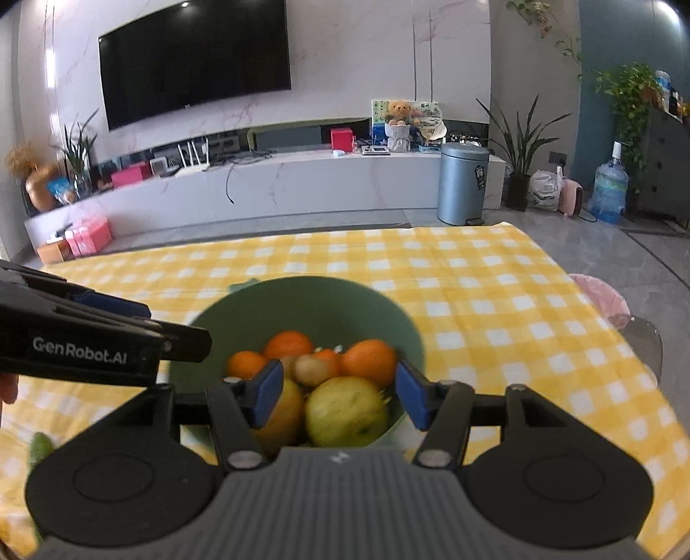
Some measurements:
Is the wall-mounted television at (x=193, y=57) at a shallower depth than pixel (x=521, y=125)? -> Yes
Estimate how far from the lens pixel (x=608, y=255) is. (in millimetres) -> Around 1307 millimetres.
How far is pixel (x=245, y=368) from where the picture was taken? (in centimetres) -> Depth: 26.6 centimetres.
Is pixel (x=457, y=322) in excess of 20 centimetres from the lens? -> Yes
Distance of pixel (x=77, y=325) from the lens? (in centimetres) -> Pixel (x=77, y=325) sits about 7.7 centimetres away.
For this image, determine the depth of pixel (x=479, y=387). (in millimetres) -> It's 282 millimetres away.
